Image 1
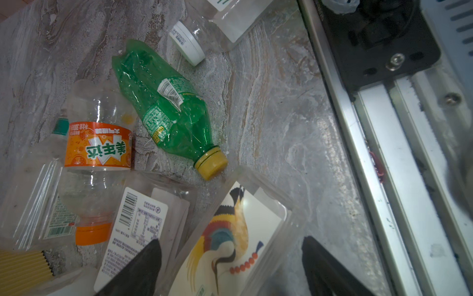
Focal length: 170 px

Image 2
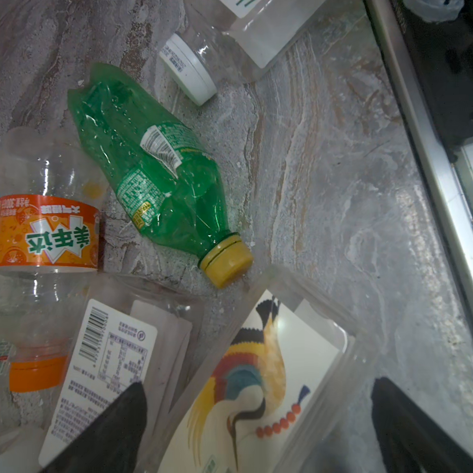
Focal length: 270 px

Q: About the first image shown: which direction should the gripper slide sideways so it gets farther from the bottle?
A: Right.
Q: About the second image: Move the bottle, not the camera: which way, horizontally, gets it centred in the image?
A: Right.
